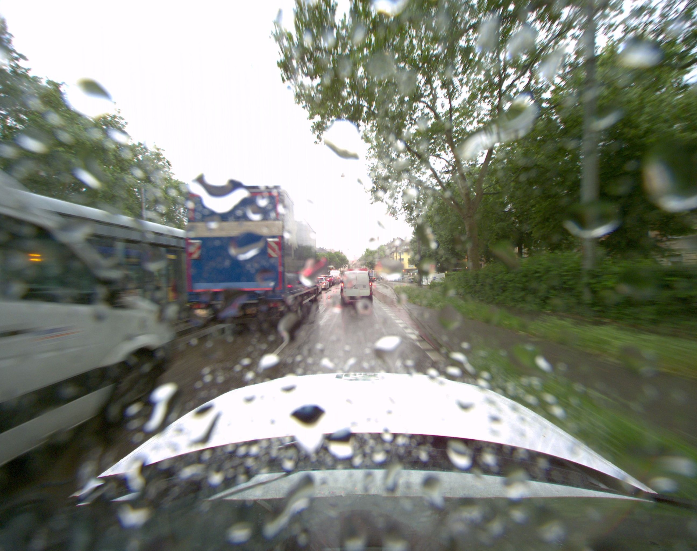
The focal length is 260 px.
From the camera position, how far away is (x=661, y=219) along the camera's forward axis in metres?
16.9

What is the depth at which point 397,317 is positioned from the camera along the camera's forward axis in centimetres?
940

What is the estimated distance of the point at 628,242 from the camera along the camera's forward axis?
16.4 meters

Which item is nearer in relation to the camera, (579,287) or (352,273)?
(579,287)

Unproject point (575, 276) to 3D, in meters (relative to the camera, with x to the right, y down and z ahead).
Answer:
(6.76, 0.09, 7.95)

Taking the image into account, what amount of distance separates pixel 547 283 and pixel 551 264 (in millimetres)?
767

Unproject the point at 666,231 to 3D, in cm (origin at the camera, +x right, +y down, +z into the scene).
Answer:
(1977, -264, 1648)

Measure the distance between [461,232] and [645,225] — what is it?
12.2 metres

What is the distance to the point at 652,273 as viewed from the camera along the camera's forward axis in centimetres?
586

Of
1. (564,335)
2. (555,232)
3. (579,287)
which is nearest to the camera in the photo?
(564,335)

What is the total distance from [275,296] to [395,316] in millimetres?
4579

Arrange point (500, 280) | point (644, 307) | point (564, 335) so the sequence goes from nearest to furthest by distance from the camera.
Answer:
point (564, 335)
point (644, 307)
point (500, 280)

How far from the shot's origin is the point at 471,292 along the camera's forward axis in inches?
574

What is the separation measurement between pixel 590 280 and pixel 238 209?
9783mm

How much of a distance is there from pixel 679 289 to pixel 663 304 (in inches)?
21.5

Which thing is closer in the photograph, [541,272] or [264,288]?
[264,288]

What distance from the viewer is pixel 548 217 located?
20050mm

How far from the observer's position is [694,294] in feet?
18.8

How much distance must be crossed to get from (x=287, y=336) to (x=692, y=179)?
66.8 ft

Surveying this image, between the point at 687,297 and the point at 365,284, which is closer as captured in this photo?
the point at 687,297

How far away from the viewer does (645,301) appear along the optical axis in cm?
628

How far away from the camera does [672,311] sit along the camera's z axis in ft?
18.7

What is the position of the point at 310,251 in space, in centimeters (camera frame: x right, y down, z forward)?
(-114, -59, 689)
